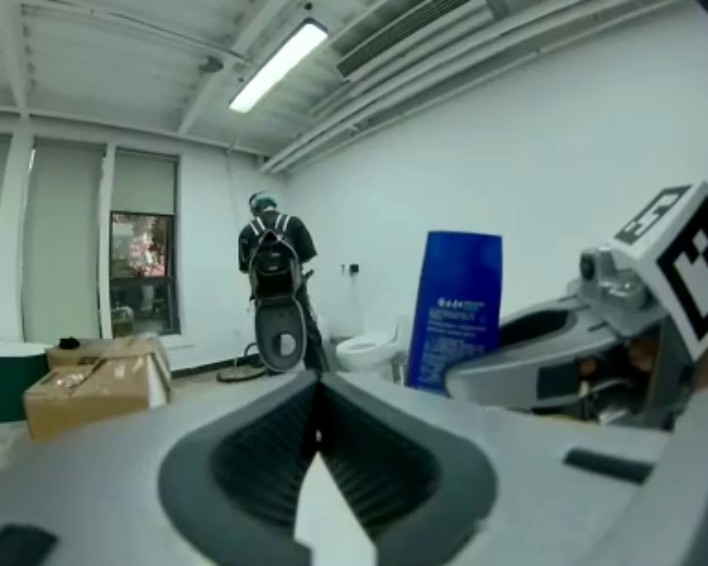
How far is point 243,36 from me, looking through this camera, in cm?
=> about 133.2cm
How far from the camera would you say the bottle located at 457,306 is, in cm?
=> about 15.9cm
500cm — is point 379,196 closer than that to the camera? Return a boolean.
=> true
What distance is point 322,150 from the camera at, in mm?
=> about 3115mm
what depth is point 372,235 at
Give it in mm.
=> about 2878mm
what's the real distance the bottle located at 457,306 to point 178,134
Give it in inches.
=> about 131.7in
